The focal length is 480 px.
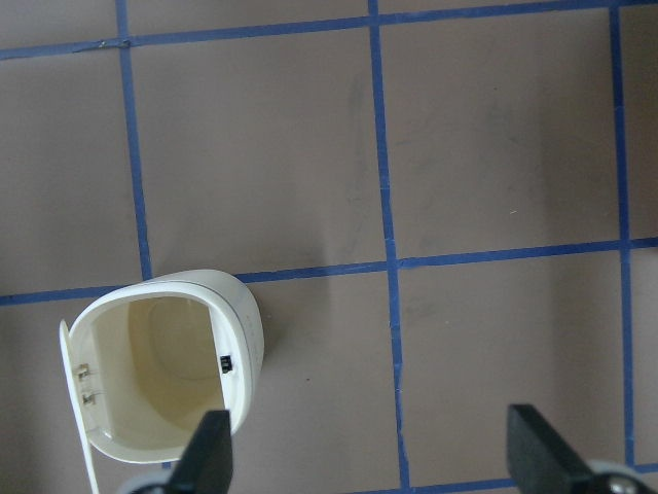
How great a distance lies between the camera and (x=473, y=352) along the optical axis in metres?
0.485

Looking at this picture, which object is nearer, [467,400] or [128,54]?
[128,54]

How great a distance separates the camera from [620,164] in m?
0.472

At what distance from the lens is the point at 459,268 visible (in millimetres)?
478

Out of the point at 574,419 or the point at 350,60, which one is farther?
the point at 574,419

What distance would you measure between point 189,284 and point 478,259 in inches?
11.10

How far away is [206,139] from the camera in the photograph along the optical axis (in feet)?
1.517

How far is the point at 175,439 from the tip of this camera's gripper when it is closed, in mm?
269

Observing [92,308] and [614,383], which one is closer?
[92,308]

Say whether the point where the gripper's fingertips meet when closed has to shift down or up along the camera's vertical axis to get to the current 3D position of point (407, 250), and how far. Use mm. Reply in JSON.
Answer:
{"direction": "up", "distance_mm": 53}

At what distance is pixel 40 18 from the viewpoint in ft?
1.475

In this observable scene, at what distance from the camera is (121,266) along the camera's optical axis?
470 millimetres

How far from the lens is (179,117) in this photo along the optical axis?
46.0cm

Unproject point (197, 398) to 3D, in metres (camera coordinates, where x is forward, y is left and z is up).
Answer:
(0.452, 0.131, -0.147)

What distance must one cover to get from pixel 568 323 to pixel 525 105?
0.224 meters

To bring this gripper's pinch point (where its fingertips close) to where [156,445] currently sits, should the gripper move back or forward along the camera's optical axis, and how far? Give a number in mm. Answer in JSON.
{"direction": "forward", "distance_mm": 201}

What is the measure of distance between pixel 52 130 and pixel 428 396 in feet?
1.496

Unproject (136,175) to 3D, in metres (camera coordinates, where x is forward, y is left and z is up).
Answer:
(0.463, 0.194, 0.067)

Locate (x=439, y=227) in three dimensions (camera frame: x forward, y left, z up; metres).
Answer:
(0.474, -0.104, 0.016)

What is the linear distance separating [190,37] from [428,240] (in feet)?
0.992

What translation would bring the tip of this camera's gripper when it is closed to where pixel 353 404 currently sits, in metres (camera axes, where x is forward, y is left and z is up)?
(0.328, -0.008, -0.105)

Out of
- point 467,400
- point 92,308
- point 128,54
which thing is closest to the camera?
point 92,308

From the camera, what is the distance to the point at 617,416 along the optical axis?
1.617ft

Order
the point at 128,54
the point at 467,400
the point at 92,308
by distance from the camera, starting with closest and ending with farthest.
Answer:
the point at 92,308, the point at 128,54, the point at 467,400

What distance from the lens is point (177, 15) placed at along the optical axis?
1.484 ft

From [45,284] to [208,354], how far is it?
17.5cm

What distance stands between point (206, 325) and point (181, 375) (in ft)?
0.188
